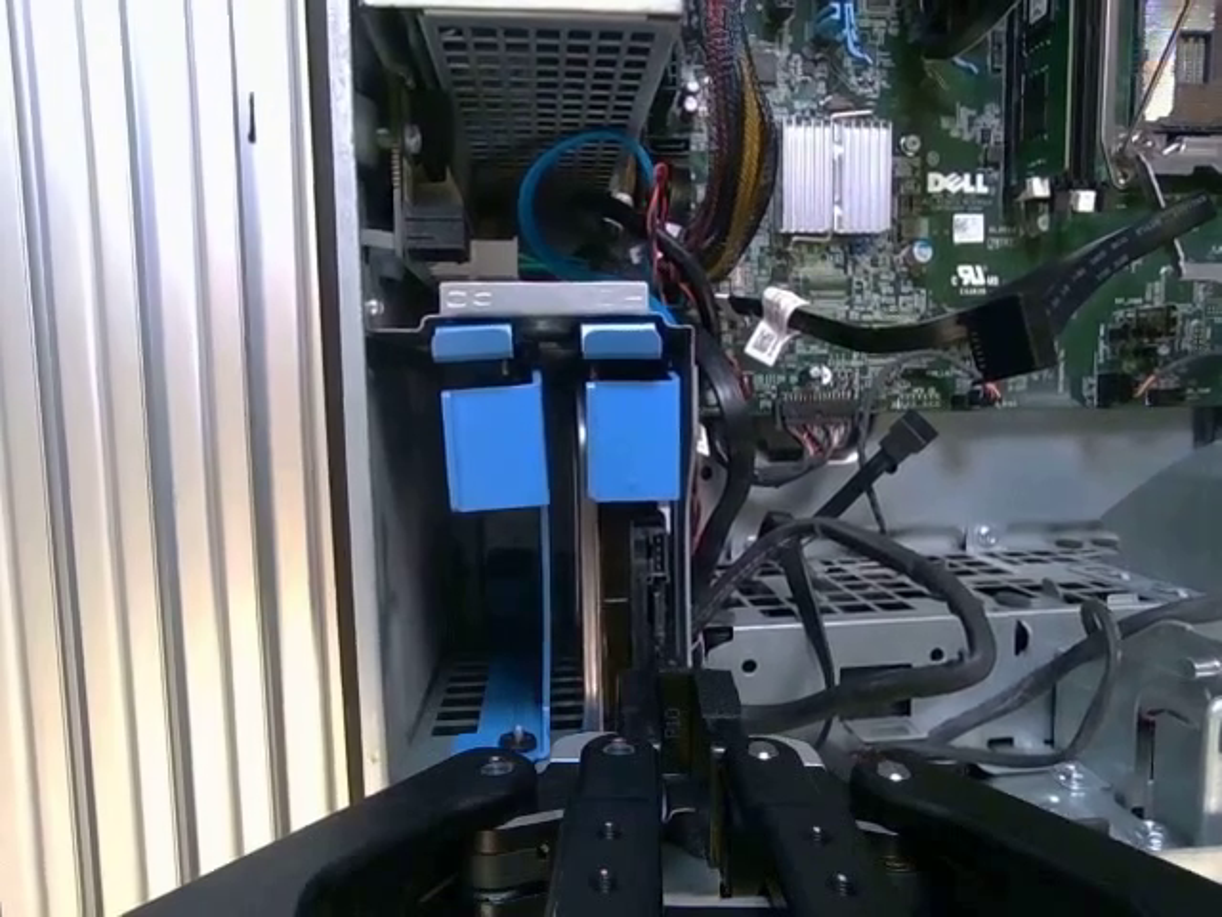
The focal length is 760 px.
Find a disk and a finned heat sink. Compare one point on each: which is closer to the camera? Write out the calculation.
Disk: pixel (631, 436), depth ≈ 16.3 cm
Finned heat sink: pixel (835, 170), depth ≈ 28.9 cm
Compare the depths: 16.3 < 28.9
Closer to the camera: disk
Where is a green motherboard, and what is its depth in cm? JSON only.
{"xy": [957, 247], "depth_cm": 30.5}
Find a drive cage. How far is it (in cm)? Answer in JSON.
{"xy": [497, 449], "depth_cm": 16.0}
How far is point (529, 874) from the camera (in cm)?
10.5
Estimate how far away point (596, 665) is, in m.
0.174
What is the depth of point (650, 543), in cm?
17.1
